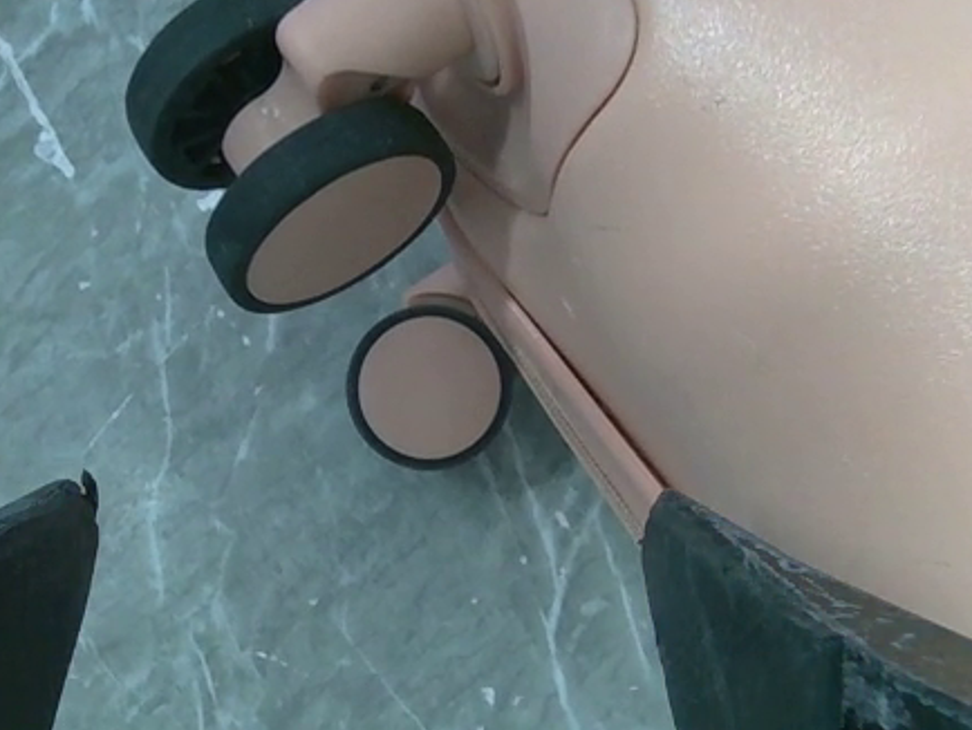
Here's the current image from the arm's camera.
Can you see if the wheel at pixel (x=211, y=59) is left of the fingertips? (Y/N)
Y
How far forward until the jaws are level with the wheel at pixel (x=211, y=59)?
8.5 centimetres
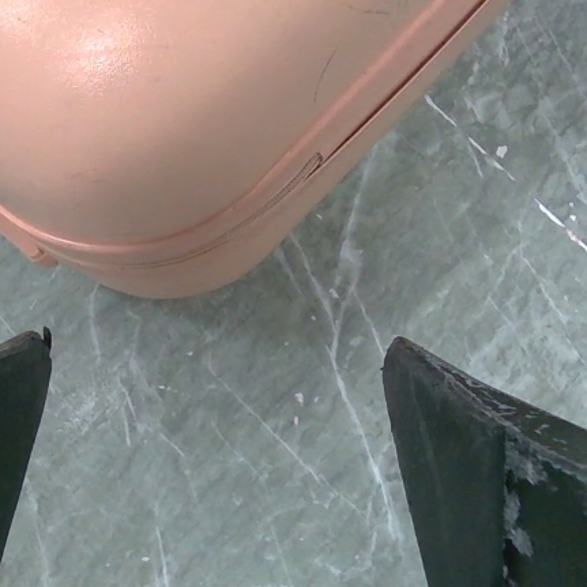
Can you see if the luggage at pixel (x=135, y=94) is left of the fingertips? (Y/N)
Y
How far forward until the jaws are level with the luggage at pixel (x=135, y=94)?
8.6 centimetres
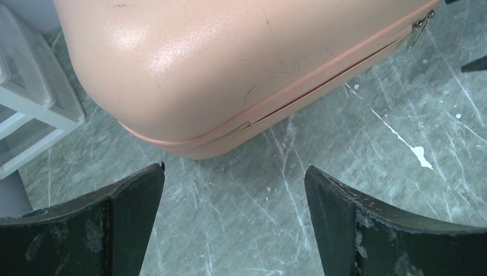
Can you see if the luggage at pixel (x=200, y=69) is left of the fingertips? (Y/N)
Y
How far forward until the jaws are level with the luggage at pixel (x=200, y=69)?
6.8 centimetres
